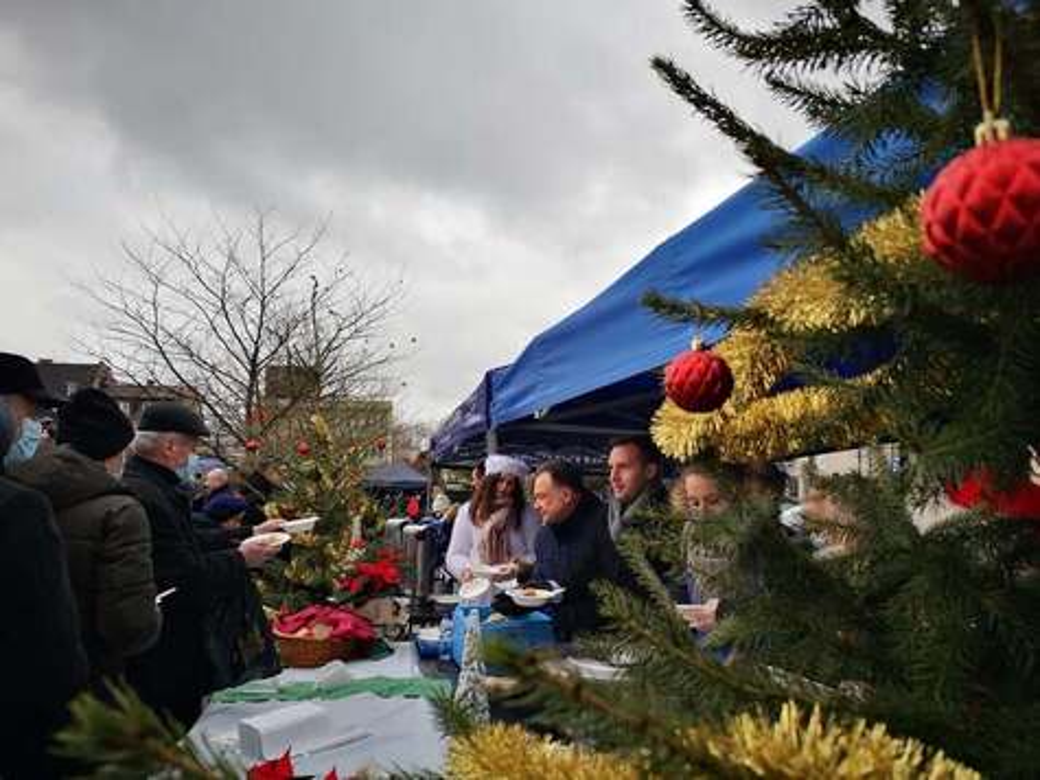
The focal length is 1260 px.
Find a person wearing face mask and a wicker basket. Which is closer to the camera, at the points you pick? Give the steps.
Person wearing face mask: at (185, 568), depth ≈ 428.4 cm
Wicker basket: at (314, 649), depth ≈ 472.8 cm
Depths: 428.4 < 472.8
Answer: person wearing face mask
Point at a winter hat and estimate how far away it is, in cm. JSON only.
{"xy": [93, 426], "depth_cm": 403.1}
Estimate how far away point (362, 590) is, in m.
5.473
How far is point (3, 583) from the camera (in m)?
3.294
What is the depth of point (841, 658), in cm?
215.2
